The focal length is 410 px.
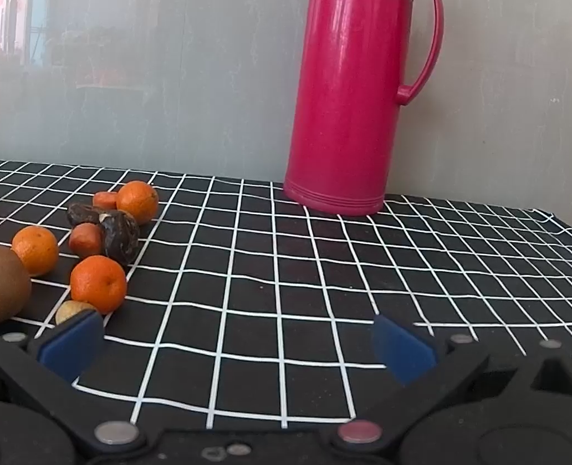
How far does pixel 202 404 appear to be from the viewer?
208 millimetres

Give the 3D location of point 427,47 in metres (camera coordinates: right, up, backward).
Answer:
(0.213, 0.265, -0.536)

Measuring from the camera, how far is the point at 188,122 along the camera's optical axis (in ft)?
1.841

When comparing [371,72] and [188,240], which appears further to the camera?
[371,72]

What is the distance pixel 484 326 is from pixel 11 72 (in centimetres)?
69.8

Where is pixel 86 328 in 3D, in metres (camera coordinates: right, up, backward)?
(-0.057, -0.029, -0.107)

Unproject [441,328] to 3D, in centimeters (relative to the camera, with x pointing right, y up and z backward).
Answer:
(12.5, -7.6, -30.6)

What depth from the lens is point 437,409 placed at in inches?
2.63

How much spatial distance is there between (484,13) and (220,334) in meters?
0.596

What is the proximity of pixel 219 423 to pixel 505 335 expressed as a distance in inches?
9.49

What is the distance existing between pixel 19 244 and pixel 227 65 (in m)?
0.383

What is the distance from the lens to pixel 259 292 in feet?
1.057

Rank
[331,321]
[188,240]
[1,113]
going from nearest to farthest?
[331,321] → [188,240] → [1,113]

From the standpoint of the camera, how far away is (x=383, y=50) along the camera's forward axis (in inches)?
16.99

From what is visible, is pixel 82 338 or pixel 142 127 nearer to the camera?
pixel 82 338

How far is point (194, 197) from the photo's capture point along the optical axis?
1.579 feet

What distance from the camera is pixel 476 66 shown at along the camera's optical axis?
556 millimetres

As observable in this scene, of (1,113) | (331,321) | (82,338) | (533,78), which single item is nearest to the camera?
(82,338)

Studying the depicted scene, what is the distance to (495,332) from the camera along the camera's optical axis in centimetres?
30.6

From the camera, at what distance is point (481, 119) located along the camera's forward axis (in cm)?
58.9

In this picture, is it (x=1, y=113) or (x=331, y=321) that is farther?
(x=1, y=113)

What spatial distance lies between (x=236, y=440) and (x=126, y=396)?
17.5cm

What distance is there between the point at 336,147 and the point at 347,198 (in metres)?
0.063
